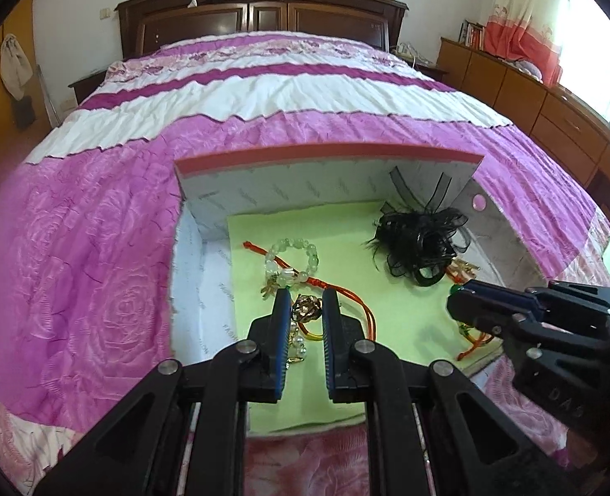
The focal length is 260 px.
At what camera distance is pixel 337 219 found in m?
0.223

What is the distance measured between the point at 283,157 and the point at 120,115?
507 mm

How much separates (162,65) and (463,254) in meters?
1.221

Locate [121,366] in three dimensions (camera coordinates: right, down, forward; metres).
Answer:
(-0.128, 0.085, 0.130)

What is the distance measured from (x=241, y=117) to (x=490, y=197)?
367 millimetres

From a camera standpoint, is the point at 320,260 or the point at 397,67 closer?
the point at 320,260

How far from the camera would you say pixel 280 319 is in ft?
0.301

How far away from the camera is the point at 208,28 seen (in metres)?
1.037

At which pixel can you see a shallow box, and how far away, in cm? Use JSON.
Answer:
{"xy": [325, 160], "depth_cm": 17.5}

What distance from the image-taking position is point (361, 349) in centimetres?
7.4

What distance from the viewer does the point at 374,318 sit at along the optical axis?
0.553 ft

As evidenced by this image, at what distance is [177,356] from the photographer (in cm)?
11.2

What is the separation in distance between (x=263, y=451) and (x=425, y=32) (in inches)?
96.57

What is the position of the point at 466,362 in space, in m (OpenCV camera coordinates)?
(0.122, 0.089, 0.152)

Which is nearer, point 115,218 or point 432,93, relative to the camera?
point 115,218

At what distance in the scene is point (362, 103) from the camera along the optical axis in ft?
1.519

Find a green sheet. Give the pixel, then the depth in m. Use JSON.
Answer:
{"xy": [342, 236], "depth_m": 0.221}

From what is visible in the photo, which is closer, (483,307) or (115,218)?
(483,307)

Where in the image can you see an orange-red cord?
[352, 296]

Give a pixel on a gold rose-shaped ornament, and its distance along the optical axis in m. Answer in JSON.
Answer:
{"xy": [307, 307], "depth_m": 0.127}

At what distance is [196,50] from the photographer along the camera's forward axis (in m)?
0.870
